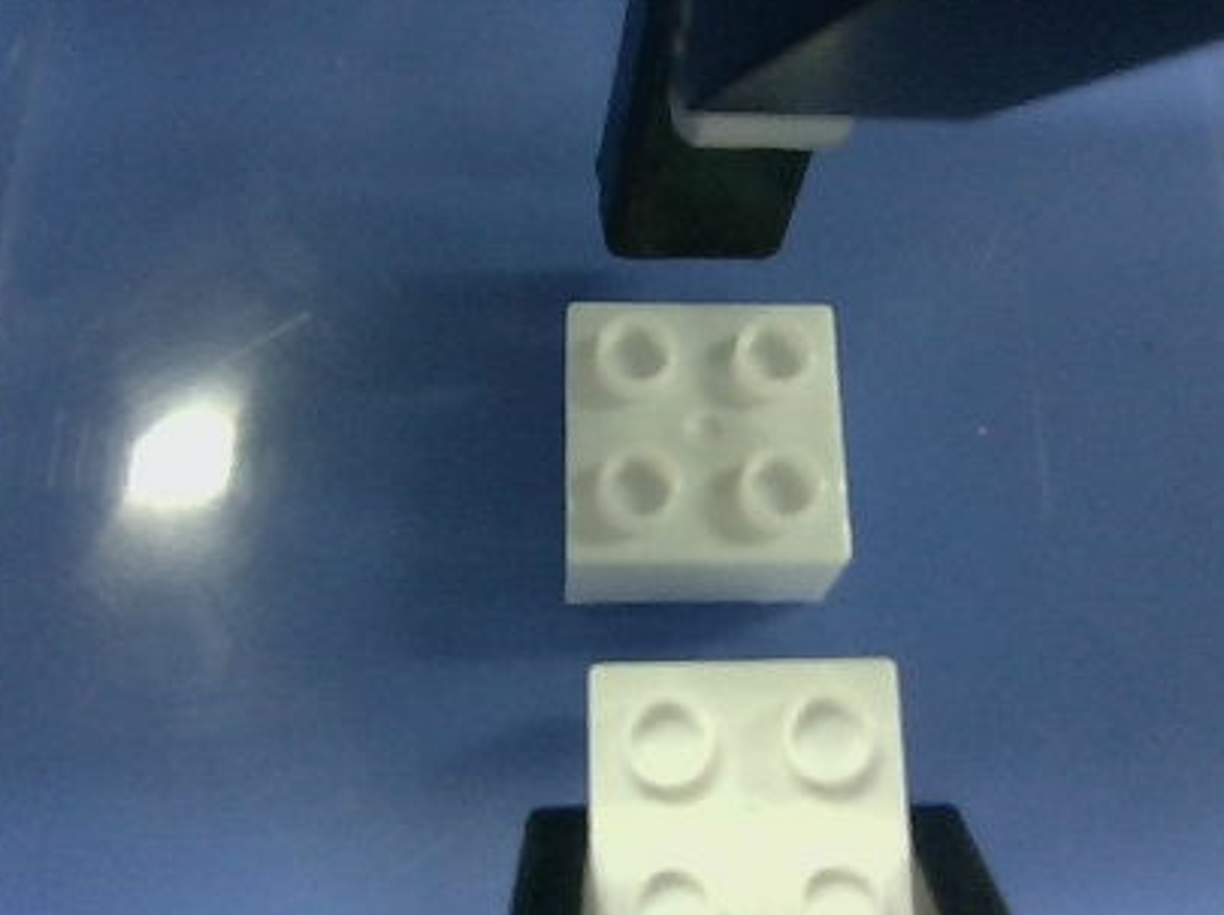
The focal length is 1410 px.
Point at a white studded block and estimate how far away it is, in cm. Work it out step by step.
Pixel: (702, 406)
Endpoints: (708, 306), (708, 599)
Apparent size = 599 − 306 = 293 px
Physical size ≈ 3.4 cm
Distance = focal length × physical size / apparent size = 1410 × 3.4 / 293 = 16.4 cm
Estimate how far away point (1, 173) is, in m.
0.191
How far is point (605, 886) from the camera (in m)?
0.137
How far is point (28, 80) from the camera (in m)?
0.197
